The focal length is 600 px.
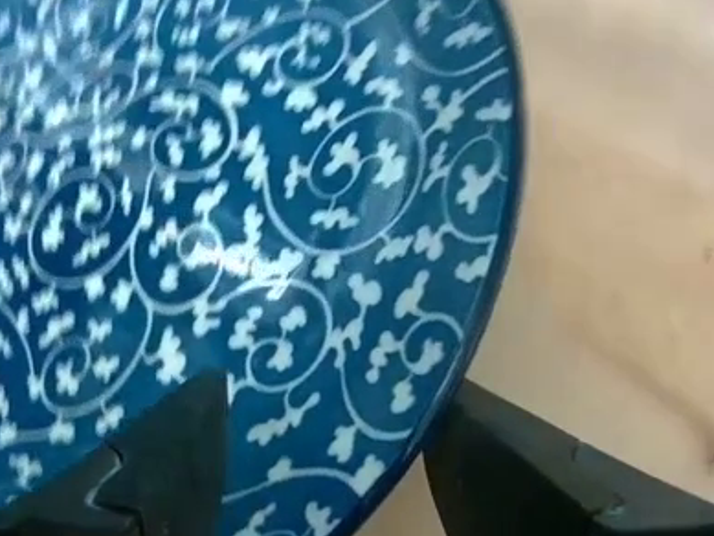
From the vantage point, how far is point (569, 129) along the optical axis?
0.522 ft

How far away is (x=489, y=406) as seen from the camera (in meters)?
0.089

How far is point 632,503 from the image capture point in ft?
0.208

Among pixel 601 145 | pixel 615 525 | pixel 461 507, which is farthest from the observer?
pixel 601 145

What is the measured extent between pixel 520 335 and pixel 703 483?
0.045 metres

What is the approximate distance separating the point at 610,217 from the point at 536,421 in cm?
8.0

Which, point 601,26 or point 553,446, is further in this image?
point 601,26

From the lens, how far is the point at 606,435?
0.433 feet

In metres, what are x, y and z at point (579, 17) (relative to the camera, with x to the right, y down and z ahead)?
(0.058, -0.067, 0.170)

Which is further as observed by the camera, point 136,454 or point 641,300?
point 641,300

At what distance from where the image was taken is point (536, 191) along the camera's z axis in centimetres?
15.5

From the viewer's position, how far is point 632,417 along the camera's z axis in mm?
132

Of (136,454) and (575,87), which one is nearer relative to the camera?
(136,454)

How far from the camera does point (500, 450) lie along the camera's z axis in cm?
7.7

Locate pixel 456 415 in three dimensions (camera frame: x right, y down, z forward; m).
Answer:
(0.014, 0.022, 0.090)

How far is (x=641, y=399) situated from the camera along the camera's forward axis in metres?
0.133

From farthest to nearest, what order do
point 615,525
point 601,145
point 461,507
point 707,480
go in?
point 601,145 > point 707,480 > point 461,507 > point 615,525

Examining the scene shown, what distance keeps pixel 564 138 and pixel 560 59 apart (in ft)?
0.078

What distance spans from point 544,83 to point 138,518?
0.488 feet

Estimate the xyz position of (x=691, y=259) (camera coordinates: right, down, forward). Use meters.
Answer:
(0.073, -0.002, 0.142)

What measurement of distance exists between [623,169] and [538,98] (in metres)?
0.029

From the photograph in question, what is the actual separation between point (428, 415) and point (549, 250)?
0.073 m

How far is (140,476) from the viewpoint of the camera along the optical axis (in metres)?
0.063
